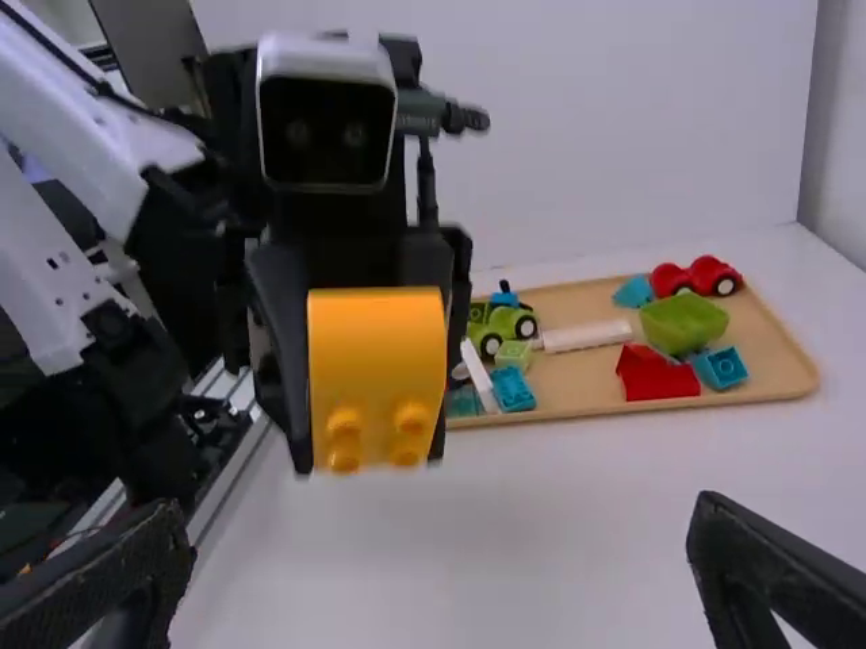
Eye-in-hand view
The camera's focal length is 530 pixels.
What's the end-to-end length of the yellow block (centimeters)? Leave out the unit. 4.4
Distance of the yellow block from the lens (centimeters)? Leave out the unit. 11.9
Set the gripper width for the yellow block: how wide is it (centimeters)? Leave out the unit. 3.1
